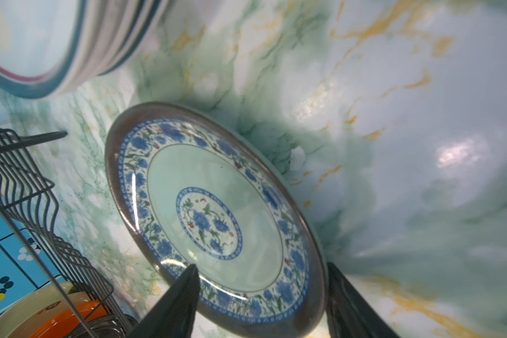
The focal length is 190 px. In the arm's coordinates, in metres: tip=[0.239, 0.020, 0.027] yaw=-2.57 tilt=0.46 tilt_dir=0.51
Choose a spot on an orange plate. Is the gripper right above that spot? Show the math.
Orange plate: at (56, 329)
Going straight down, the gripper lands at: (270, 248)
Gap right in the picture ≈ -0.333 m
Gap up in the picture ≈ -0.258 m
Picture right, in the arm's axes = (cos(yaw), sin(yaw)) = (cos(-2.57), sin(-2.57)) = (-0.841, -0.541)
Picture up, in the arm's axes = (-sin(yaw), cos(yaw)) = (0.541, -0.841)
Move = gap right · picture right + gap up · picture up = -0.333 · (-0.841, -0.541) + (-0.258) · (0.541, -0.841) = (0.140, 0.397) m
New position = tip + move = (0.239, 0.020) + (0.140, 0.397) = (0.379, 0.417) m
Distance to move = √(0.140² + 0.397²) = 0.421 m
Lined up (within 0.02 m)? 0.421 ≥ 0.02, so no
